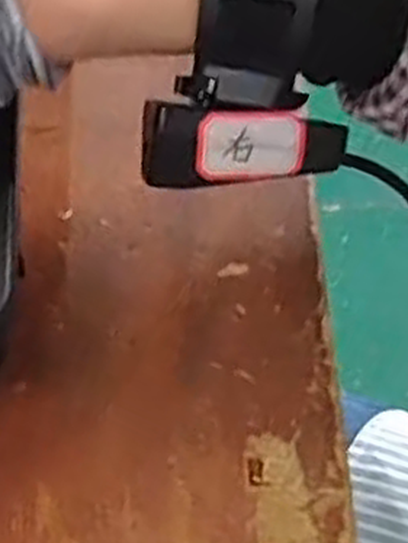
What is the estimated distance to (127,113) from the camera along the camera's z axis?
16.02 inches

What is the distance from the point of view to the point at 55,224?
1.265ft

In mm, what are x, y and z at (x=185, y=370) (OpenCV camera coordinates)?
(-7, 38, 352)

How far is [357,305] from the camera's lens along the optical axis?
42.80 inches

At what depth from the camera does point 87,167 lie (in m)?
0.398

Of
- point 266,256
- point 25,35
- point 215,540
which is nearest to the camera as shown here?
point 25,35

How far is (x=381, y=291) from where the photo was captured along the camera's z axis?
3.509ft

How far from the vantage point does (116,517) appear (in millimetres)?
324

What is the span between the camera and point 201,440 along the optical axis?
1.109 feet

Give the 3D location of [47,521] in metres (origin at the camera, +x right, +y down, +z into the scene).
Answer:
(-0.057, 0.090, 0.322)

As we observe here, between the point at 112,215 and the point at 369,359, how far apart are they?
76.8cm

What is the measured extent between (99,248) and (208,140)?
74mm

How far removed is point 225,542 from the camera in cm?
31.9

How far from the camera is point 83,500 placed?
12.87 inches

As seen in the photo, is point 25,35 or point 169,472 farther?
point 169,472

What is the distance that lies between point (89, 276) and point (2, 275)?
7.3 centimetres

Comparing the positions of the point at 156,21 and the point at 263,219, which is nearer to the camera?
the point at 156,21

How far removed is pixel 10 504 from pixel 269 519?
9.4cm

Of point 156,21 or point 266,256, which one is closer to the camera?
point 156,21

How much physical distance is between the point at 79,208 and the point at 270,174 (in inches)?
3.51

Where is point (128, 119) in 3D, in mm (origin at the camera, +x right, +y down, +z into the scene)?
(-32, -63, 406)

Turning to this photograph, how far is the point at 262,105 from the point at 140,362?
10.3cm

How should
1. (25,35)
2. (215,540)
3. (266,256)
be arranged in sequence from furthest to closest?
1. (266,256)
2. (215,540)
3. (25,35)
